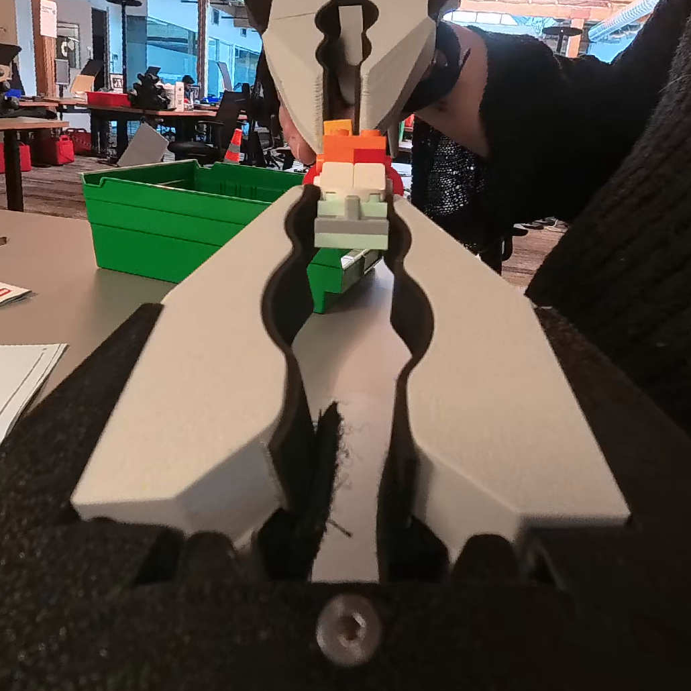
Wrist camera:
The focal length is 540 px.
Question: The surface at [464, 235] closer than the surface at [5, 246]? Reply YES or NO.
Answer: YES

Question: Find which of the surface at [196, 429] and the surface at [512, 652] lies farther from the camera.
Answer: Looks like the surface at [196, 429].

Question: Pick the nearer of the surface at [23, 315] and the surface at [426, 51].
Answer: The surface at [426, 51] is closer.

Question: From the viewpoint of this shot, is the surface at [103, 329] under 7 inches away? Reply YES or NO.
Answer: NO

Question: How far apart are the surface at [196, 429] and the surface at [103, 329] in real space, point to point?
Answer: About 16.1 inches, straight-line.

